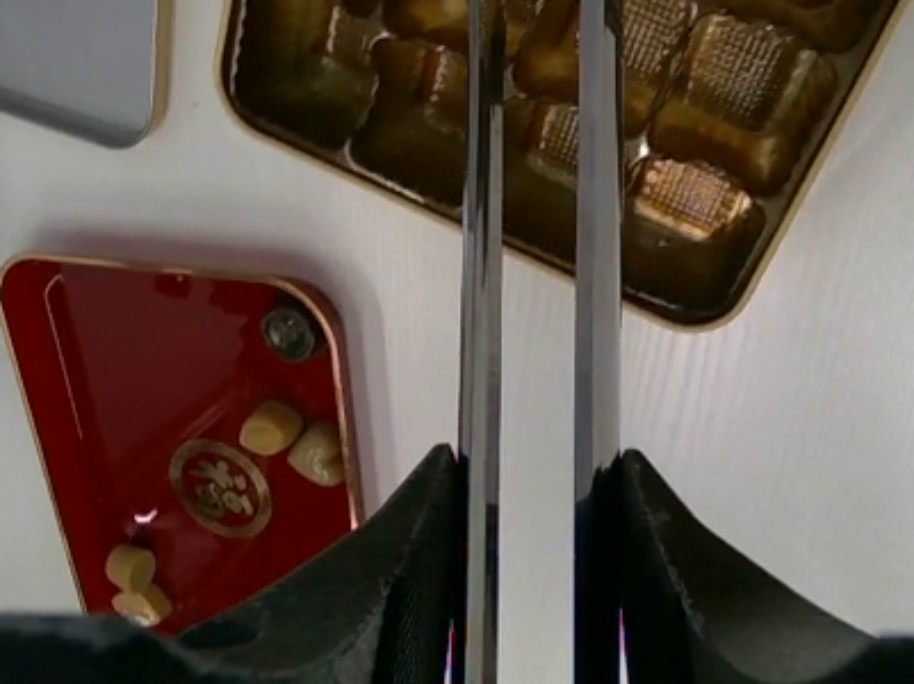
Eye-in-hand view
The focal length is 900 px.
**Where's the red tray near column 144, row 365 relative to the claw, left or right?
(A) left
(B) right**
(A) left

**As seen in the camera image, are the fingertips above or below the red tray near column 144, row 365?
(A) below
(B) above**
(A) below

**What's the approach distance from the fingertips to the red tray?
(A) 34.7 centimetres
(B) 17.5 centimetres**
(B) 17.5 centimetres

